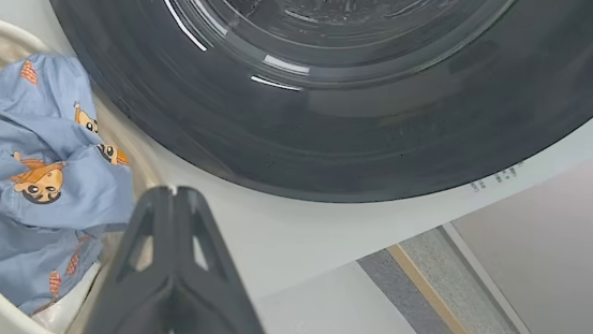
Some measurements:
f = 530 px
camera range to point (184, 147) = 19.7 inches
point (120, 42) compared to point (280, 241), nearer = point (120, 42)
farther of point (372, 316) and point (587, 262) = point (587, 262)
point (204, 82) observed depth = 18.6 inches
